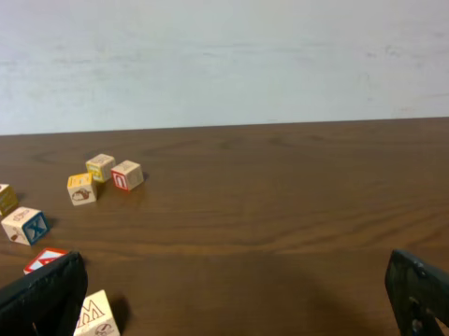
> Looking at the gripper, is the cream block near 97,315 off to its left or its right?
left
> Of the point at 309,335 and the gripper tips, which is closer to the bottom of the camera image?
the point at 309,335
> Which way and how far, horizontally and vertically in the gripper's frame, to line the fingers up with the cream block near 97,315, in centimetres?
left by 10.5 centimetres; down by 13.4 centimetres
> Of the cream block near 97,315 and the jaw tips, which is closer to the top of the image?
the jaw tips
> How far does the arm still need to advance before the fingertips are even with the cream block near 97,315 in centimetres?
9.4 centimetres
